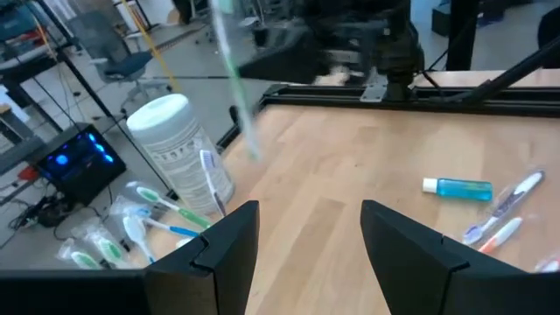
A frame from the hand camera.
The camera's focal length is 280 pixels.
To line the hand up with the pale toothbrush at (135, 228), how far left or right, and how far up or down in centimetres? Answer in a sentence. -> Slide 18.0 cm left and 12.9 cm down.
What is the projected distance from the fingertips to the white cap at (430, 182) along the approach direction in centimetres? Tell me briefly. -> 31.5 cm along the approach axis.
Does the white cap at (430, 182) appear on the right-hand side relative to the gripper? Yes or no? -> Yes
